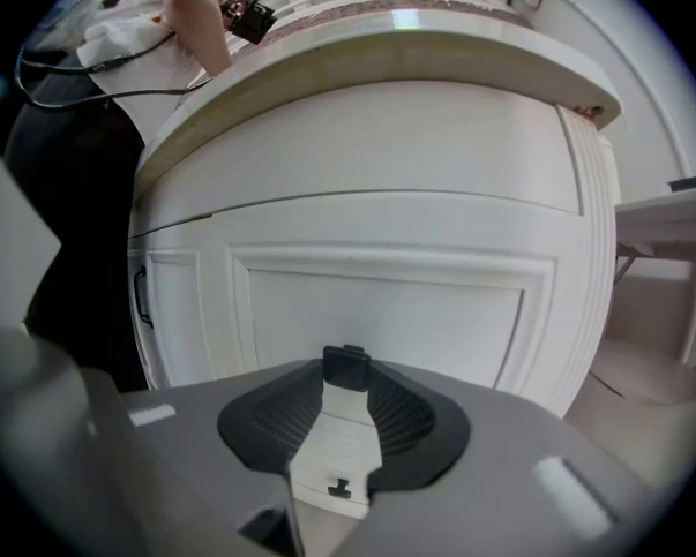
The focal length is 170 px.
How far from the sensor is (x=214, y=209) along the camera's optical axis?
13.1 centimetres

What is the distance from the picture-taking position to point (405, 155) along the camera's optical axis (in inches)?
3.25

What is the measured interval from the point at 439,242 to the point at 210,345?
23.5cm

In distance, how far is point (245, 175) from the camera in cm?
11.6

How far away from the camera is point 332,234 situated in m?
0.101

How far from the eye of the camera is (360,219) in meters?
0.095

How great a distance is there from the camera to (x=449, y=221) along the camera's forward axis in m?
0.082

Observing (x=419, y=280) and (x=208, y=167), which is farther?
(x=208, y=167)

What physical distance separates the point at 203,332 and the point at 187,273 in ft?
0.230

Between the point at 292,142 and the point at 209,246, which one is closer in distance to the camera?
the point at 292,142

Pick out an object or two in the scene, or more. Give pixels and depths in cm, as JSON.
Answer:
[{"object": "small dark drawer handle", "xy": [348, 370], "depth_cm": 11.1}]

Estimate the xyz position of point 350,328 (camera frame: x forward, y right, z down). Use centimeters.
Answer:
(10.7, 0.1, 3.1)

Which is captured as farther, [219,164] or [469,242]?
[219,164]

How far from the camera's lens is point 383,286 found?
9.7cm

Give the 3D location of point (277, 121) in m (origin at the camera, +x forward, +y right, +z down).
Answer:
(0.101, -0.055, -0.121)

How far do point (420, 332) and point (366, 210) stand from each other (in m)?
0.077

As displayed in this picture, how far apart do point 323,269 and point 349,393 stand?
0.093 m

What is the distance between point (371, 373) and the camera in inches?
4.08
